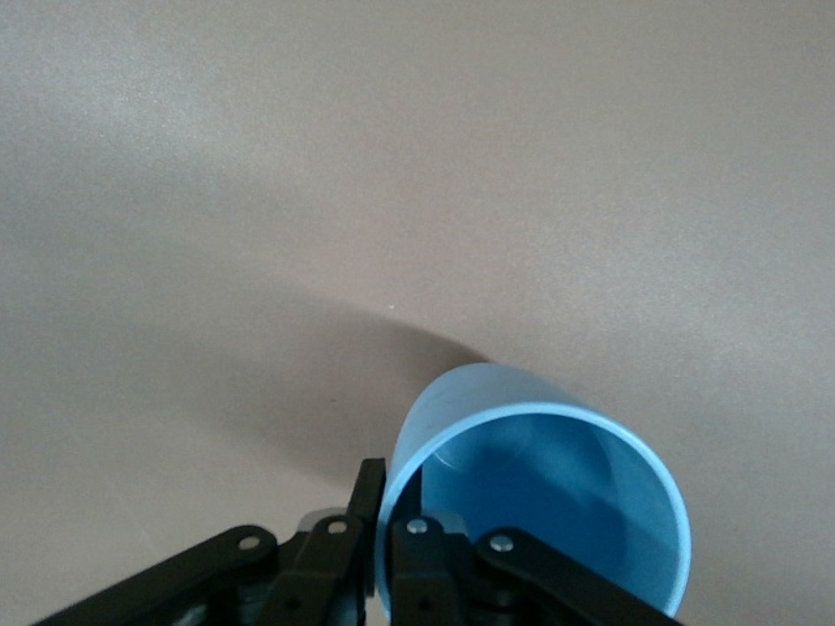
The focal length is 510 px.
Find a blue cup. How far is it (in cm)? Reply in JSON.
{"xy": [548, 489], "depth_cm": 18.9}
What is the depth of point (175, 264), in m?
0.202
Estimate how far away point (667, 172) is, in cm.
20.3
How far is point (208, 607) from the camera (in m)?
0.100
